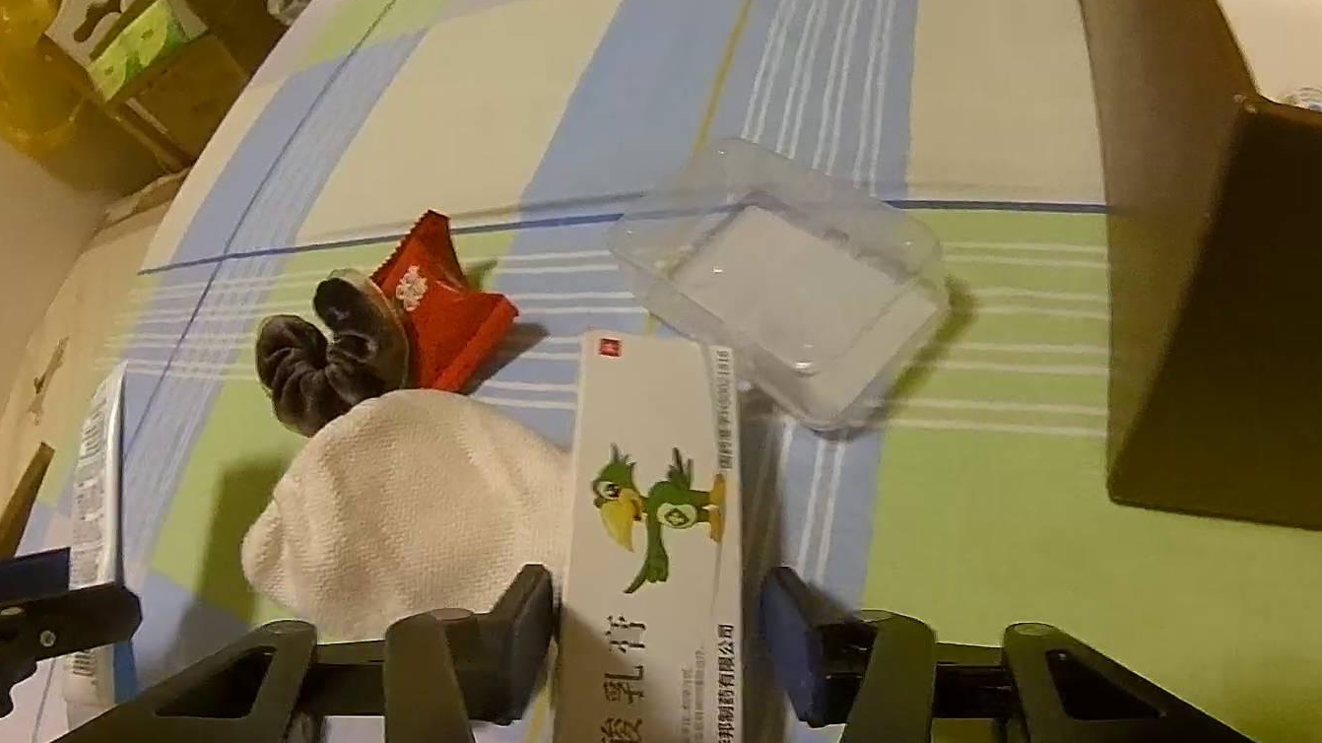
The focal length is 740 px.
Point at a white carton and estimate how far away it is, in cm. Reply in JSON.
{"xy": [647, 643], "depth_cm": 14.4}
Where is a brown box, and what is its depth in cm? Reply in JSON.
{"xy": [1277, 238], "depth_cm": 6.6}
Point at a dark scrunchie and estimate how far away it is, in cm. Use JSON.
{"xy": [313, 376], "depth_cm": 23.2}
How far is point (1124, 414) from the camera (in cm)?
13.4
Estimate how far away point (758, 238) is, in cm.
22.7
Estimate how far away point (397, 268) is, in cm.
25.2
